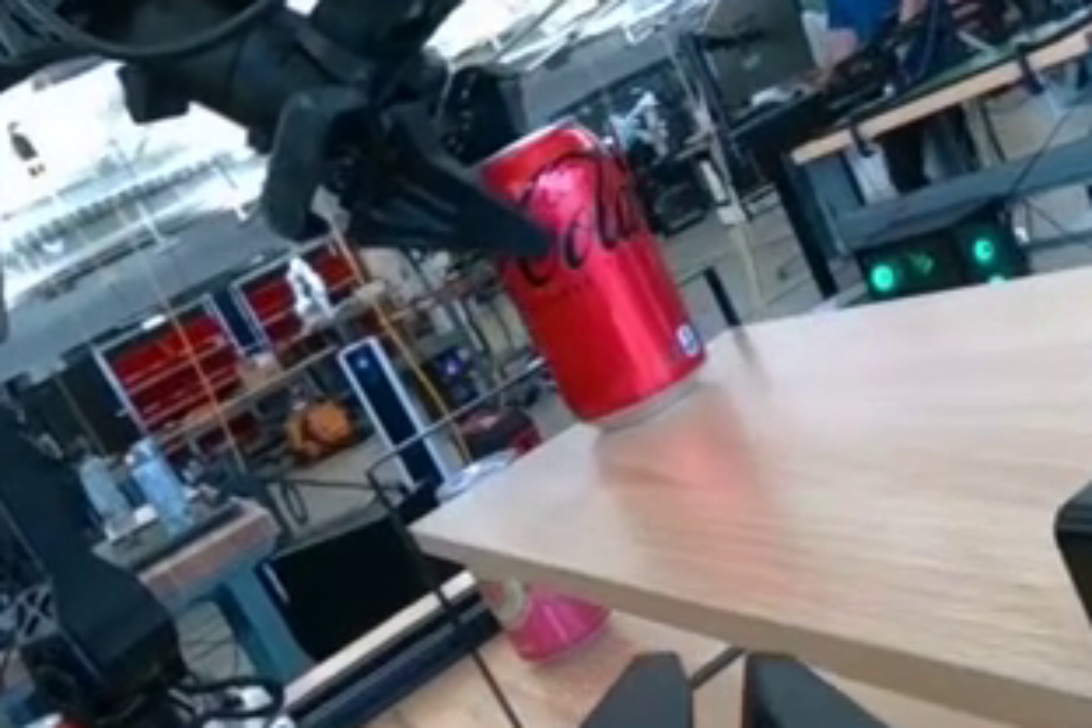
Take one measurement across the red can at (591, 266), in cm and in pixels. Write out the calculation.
Actual span ≈ 6.6 cm
Opposite edges: (511, 302), (655, 239)
Apparent span = sqrt((655 - 511)^2 + (302 - 239)^2) = 157 px
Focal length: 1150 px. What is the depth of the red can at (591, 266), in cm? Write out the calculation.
Distance from the camera = focal length * actual span / apparent span = 1150 * 6.6 / 157 = 48.3 cm
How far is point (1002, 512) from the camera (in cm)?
23.6
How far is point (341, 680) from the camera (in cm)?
78.5
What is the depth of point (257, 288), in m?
4.177
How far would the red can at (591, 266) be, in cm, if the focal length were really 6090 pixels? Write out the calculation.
Distance from the camera = focal length * actual span / apparent span = 6090 * 6.6 / 157 = 256.0 cm
